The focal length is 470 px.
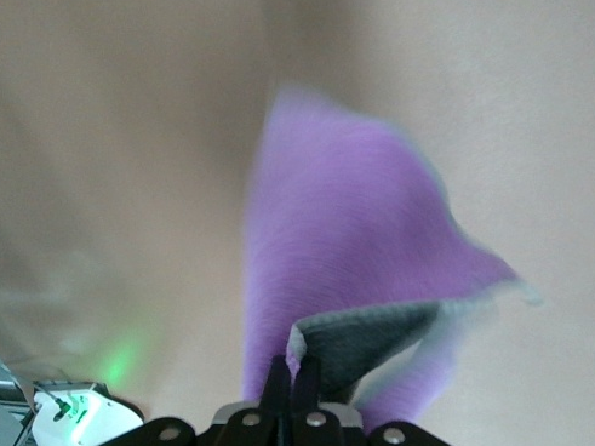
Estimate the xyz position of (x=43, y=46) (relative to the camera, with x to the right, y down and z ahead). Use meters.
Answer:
(-0.240, -0.167, 0.455)

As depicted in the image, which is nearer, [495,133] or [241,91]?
[495,133]

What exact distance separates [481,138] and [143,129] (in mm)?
332

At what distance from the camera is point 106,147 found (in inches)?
20.18

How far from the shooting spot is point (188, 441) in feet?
0.363

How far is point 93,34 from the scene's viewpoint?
436 millimetres

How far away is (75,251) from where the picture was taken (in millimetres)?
629

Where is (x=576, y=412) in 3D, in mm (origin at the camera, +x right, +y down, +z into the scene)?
(392, 267, 632)

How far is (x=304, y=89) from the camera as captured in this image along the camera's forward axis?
42.4 centimetres

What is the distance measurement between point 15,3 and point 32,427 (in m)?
0.769

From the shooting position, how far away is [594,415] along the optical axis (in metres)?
0.628

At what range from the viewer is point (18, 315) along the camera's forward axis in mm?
756

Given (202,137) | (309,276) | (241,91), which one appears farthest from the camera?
(202,137)

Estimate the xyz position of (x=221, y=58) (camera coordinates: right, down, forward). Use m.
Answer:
(-0.068, -0.147, 0.424)

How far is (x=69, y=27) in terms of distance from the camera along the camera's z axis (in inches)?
17.21

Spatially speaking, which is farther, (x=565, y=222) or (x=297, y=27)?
(x=565, y=222)

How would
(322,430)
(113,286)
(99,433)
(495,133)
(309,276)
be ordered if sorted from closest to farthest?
(322,430)
(309,276)
(495,133)
(113,286)
(99,433)

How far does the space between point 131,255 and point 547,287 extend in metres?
0.500

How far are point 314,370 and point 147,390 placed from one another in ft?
2.502

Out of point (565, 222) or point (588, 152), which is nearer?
point (588, 152)

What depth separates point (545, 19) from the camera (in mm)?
348

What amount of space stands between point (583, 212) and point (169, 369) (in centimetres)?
63.1
